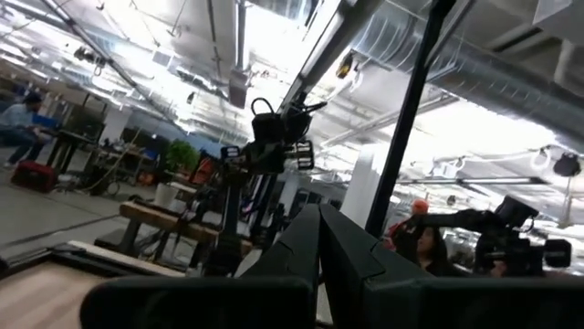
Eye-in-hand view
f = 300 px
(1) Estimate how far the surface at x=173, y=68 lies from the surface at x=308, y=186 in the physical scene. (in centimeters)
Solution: Straight-line distance, the surface at x=308, y=186 to the surface at x=173, y=68: 304.0 centimeters.
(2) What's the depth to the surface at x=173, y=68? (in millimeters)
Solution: Measured from the camera, the surface at x=173, y=68 is 4942 millimeters away.
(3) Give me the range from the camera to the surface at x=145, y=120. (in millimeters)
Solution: The range from the camera to the surface at x=145, y=120 is 5321 millimeters.
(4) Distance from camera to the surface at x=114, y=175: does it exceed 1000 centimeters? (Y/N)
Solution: N
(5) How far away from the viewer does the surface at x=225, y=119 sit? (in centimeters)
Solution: Along the camera's viewing axis, the surface at x=225, y=119 is 549.3 centimeters out.
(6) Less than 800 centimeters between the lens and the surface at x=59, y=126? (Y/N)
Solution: Y
